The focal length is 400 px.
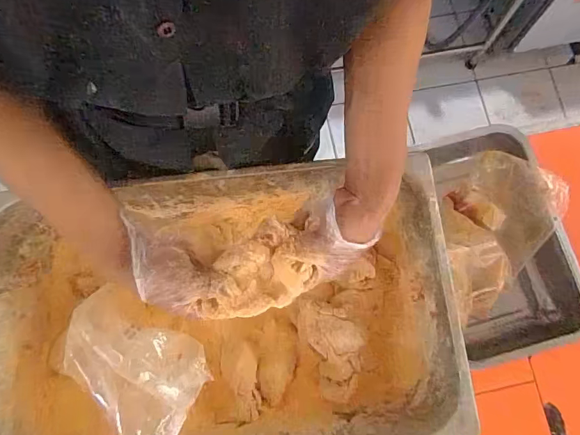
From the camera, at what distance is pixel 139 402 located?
0.395 m

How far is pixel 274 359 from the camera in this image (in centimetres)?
52.1

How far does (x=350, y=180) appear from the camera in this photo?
0.415 meters

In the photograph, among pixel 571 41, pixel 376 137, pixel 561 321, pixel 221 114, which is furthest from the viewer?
pixel 571 41

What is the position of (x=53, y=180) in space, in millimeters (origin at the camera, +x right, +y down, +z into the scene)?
(-232, -35, 400)

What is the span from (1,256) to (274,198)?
1.078ft

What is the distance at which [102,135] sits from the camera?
0.376 metres

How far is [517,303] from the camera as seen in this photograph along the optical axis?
60.3 cm

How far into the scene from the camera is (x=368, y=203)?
40.6 centimetres

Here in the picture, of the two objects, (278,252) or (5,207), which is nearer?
(278,252)

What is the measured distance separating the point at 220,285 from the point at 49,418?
322mm

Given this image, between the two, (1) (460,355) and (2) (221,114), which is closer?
(2) (221,114)

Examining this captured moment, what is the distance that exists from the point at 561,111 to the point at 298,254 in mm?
1570

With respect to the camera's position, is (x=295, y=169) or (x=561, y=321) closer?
(x=295, y=169)

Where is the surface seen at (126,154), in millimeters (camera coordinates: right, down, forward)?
(-161, -62, 405)

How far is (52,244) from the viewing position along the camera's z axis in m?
0.553

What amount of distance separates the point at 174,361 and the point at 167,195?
19.3 centimetres

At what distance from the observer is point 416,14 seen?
1.262 ft

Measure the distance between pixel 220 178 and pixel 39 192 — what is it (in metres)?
0.180

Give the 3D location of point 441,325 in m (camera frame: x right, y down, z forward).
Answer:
(0.174, 0.124, 0.455)

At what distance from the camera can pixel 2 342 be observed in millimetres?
455

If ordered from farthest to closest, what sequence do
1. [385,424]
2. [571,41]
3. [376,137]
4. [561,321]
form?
[571,41] > [561,321] > [385,424] > [376,137]

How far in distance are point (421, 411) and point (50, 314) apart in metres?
0.496
